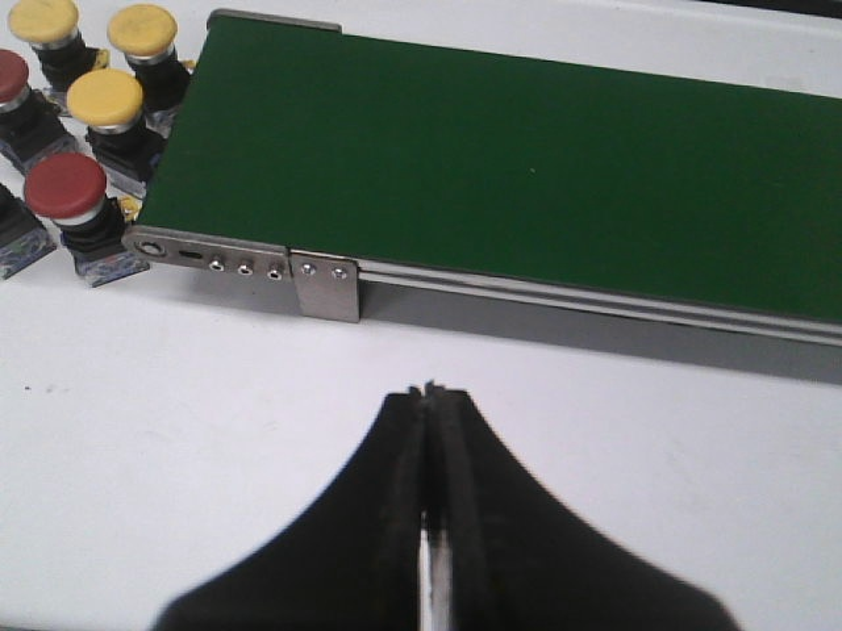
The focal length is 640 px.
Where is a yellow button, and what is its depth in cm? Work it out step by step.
Location: (107, 97)
Endpoints: (67, 97), (141, 97)
Size in the image = 141 - 67 = 74 px
Actual size ≈ 3.7 cm
Depth = focal length · actual size / size in the image = 640 · 3.7 / 74 = 32.0 cm
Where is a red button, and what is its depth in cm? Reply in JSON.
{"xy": [66, 184], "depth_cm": 31.4}
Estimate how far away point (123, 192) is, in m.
0.404
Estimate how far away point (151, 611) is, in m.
0.300
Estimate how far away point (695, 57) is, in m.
0.495
